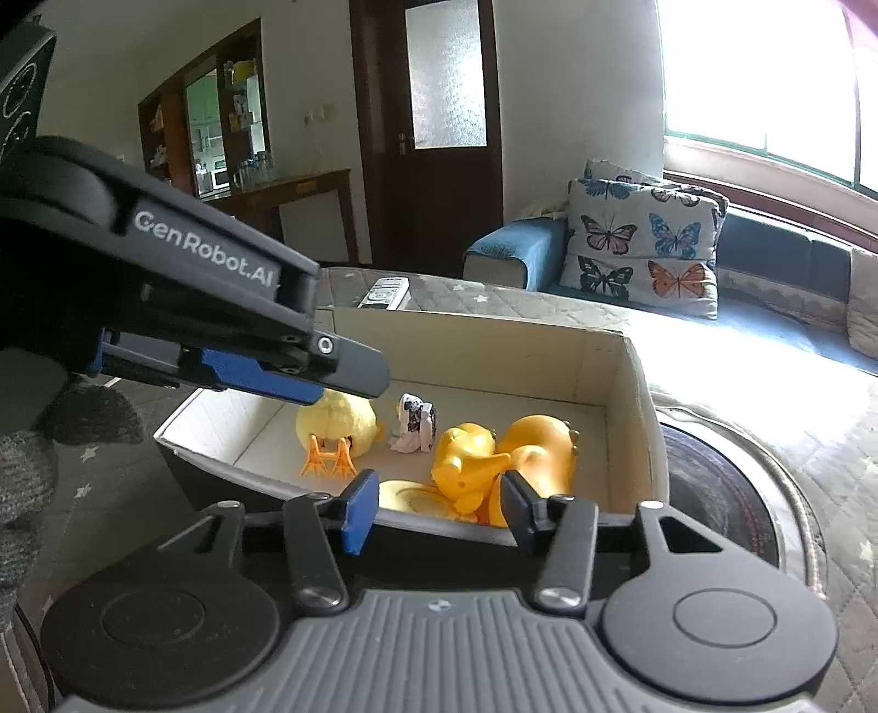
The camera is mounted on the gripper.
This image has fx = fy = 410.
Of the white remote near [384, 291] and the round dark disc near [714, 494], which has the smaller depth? The round dark disc
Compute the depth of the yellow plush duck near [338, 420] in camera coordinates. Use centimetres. Approx. 24.1 centimetres
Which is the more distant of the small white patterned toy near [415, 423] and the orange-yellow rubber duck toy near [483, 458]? The small white patterned toy
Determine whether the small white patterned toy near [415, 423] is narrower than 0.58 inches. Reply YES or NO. NO
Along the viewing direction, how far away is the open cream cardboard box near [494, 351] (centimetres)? Approx. 31.7 centimetres
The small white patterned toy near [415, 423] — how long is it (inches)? Approx. 1.6 inches
